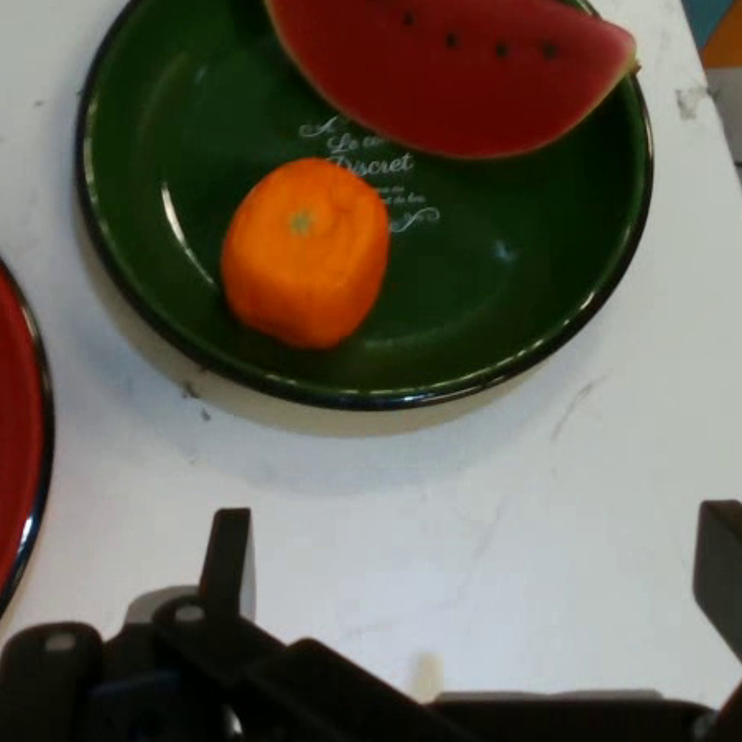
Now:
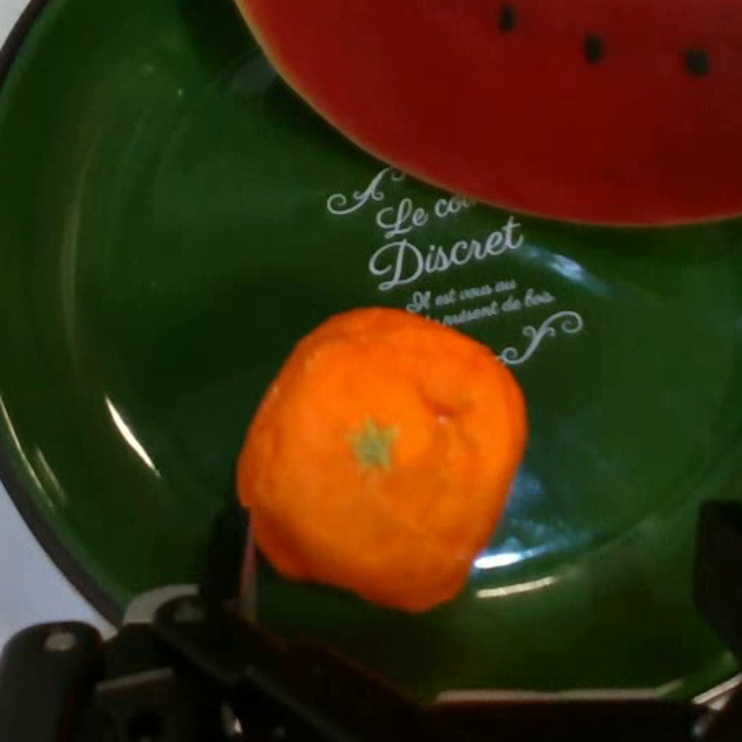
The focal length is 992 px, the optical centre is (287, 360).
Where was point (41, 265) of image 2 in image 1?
[126, 132]
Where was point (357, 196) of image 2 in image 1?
[318, 128]
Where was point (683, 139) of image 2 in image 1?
[496, 99]
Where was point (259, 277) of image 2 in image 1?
[252, 164]
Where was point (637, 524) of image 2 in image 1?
[452, 325]
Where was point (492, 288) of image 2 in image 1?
[390, 189]
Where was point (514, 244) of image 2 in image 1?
[406, 167]
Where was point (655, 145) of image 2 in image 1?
[482, 103]
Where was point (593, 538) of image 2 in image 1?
[425, 330]
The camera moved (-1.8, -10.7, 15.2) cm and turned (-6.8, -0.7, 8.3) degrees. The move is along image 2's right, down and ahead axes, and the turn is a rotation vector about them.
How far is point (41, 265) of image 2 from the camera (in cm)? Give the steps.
Same point in image 1: (126, 132)
Lens distortion: small
Corrected for the turn = (126, 132) rotated by (6.8, 0.7, -8.3) degrees = (92, 31)
Disparity in y = 31 − 265 = -234 px
Pixels from centre = 31 − 360 = -329 px
Depth = (focal length × move down − pixels from centre × move ahead) / disparity = (992 × (-10.7) − (-329) × 15.2) / (-234) = (-10614.4 − (-5000.8)) / (-234) = -5613.6 / (-234) = 24.0 cm
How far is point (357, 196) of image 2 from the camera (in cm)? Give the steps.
Same point in image 1: (318, 128)
Lens distortion: small
Corrected for the turn = (318, 128) rotated by (6.8, 0.7, -8.3) degrees = (288, -3)
Disparity in y = -3 − 196 = -199 px
Pixels from centre = -3 − 360 = -363 px
Depth = (focal length × move down − pixels from centre × move ahead) / disparity = (992 × (-10.7) − (-363) × 15.2) / (-199) = (-10614.4 − (-5517.6)) / (-199) = -5096.8 / (-199) = 25.6 cm
